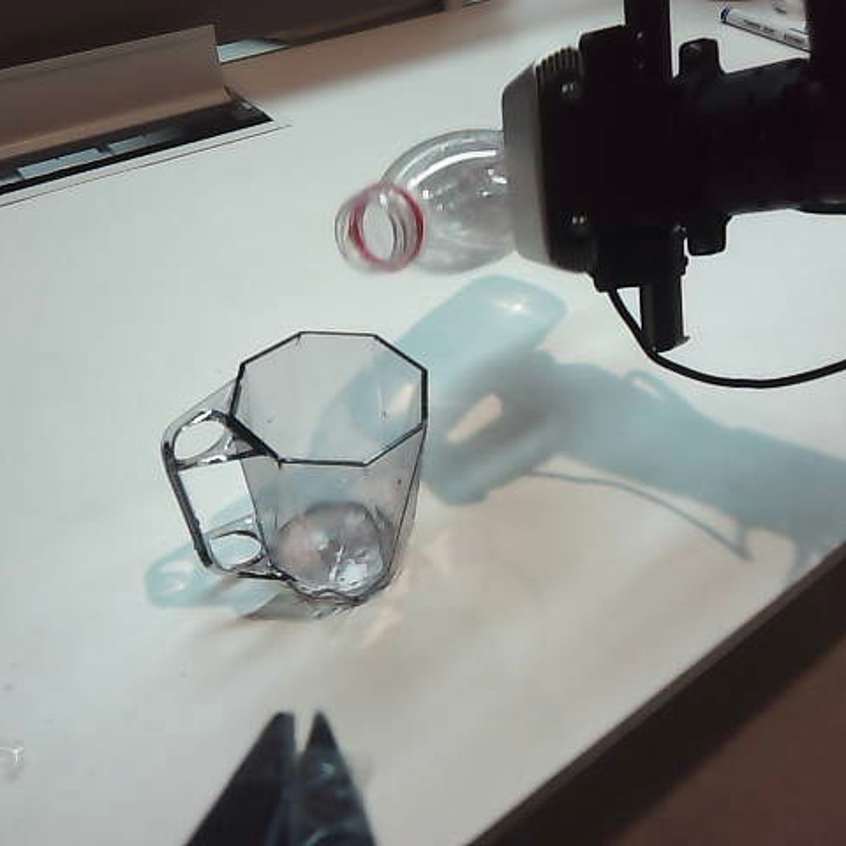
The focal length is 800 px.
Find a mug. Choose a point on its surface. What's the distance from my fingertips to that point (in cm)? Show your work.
Where the fingertips would meet: at (299, 745), depth ≈ 9.5 cm
Mug: at (321, 415), depth ≈ 35.5 cm
Forward = object depth − fingertip depth = 35.5 − 9.5 = 26.0 cm
Right of the fingertips ≈ -1.6 cm
Down from the fingertips ≈ -4.2 cm
Total distance = √(forward² + right² + down²) = √(26.0² + (-1.6)² + (-4.2)²) = 26.4 cm
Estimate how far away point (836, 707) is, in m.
1.005
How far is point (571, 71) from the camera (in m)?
0.295
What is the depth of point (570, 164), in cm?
30.6
